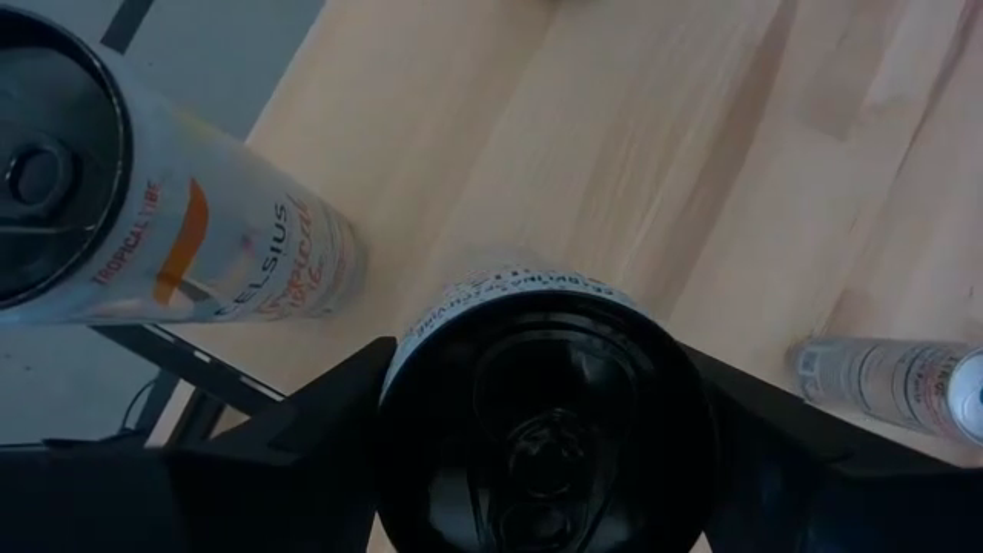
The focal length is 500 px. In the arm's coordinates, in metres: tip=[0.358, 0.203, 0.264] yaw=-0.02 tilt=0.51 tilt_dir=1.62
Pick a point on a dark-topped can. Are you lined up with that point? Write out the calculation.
Dark-topped can: pixel (541, 413)
Spot straight below the gripper: (540, 368)
Gap right in the image ≈ -0.001 m
Gap up in the image ≈ -0.007 m
Image right, in the arm's axes = (cos(yaw), sin(yaw)) = (cos(-0.02), sin(-0.02)) = (1.000, -0.020)
Image up, in the arm's axes = (-sin(yaw), cos(yaw)) = (0.020, 1.000)
Move = gap right × image right + gap up × image up = -0.001 × (1.000, -0.020) + (-0.007) × (0.020, 1.000) = (-0.001, -0.007) m
Goal = tip + move = (0.358, 0.203) + (-0.001, -0.007) = (0.357, 0.196) m
Length of the move = √((-0.001)² + (-0.007)²) = 0.007 m
Lined up (within 0.02 m)? 0.007 < 0.02, so yes
